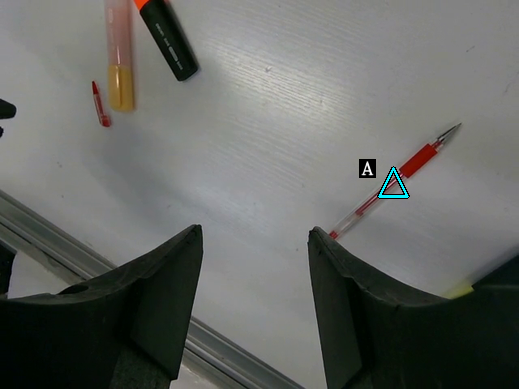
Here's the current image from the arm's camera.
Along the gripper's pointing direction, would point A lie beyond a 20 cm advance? Nope
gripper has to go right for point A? Yep
